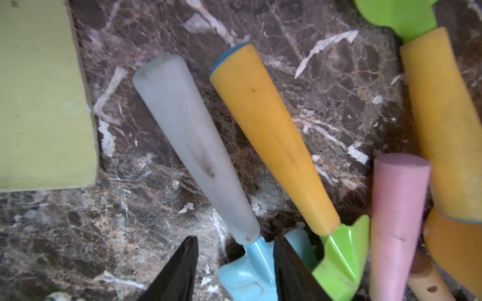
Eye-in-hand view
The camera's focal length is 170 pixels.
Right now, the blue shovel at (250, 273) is 32 millimetres from the gripper tips.
